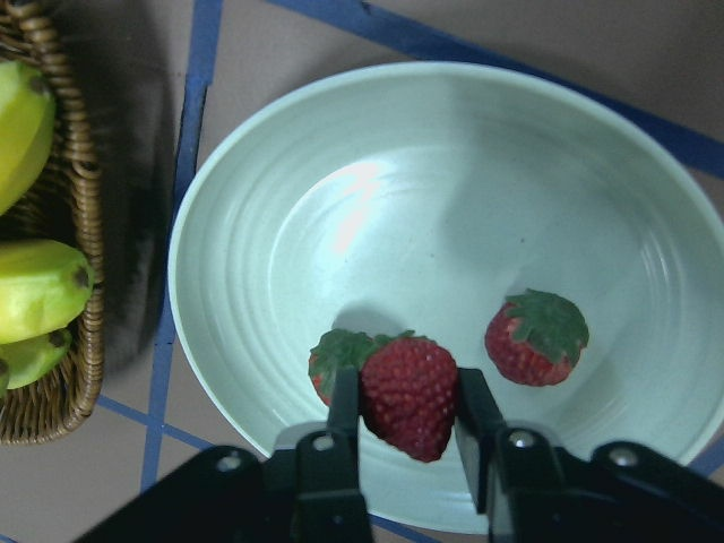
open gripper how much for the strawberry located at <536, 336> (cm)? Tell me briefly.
The strawberry located at <536, 336> has a width of 2.9 cm.
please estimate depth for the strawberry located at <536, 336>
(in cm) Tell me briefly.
Measured from the camera, the strawberry located at <536, 336> is 16.6 cm away.
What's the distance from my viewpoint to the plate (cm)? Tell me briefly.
Looking through the camera, the plate is about 17.9 cm away.
